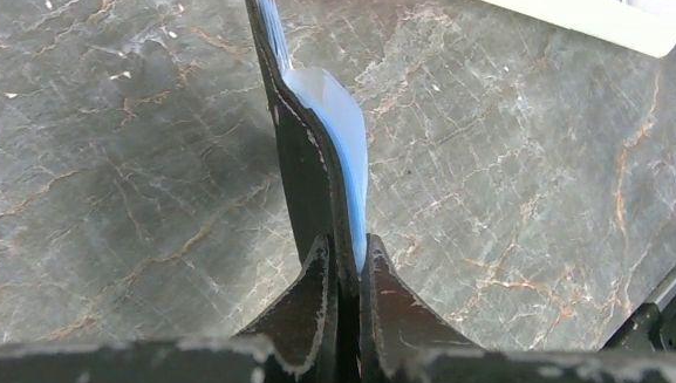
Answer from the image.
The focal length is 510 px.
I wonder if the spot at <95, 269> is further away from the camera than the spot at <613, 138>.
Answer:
Nope.
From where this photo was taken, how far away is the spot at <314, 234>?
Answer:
5.7 in.
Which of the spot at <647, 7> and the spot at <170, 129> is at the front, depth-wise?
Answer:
The spot at <170, 129>.
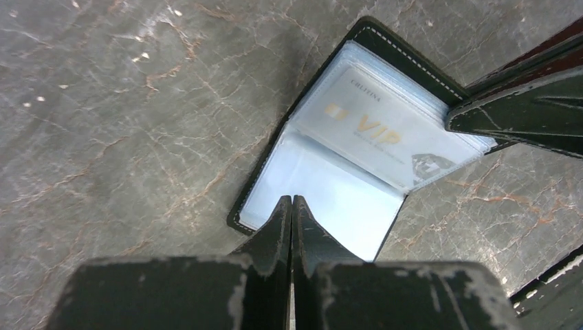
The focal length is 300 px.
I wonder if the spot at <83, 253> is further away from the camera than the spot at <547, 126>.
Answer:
Yep.
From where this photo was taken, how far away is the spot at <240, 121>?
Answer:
7.3 in.
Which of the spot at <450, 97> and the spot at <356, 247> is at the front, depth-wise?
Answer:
The spot at <450, 97>.
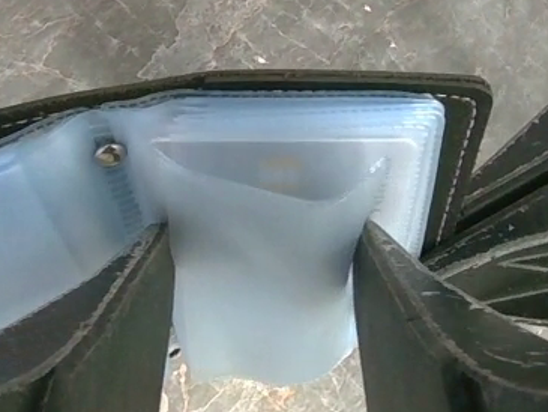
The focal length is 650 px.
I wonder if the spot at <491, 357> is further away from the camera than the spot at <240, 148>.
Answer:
Nope.
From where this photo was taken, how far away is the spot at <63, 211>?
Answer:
5.3 in.
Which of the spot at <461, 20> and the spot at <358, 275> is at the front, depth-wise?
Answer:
The spot at <358, 275>.
